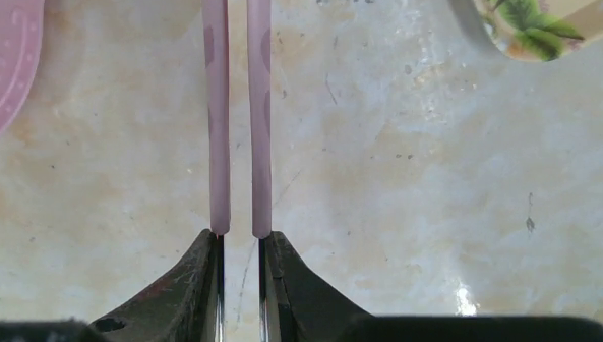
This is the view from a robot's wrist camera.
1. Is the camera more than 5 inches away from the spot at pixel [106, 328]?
No.
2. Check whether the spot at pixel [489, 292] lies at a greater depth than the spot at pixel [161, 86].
Yes.
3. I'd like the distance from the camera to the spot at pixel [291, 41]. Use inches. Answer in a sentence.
Its depth is about 7.9 inches.
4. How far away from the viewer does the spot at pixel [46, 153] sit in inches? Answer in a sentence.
It's 8.4 inches away.
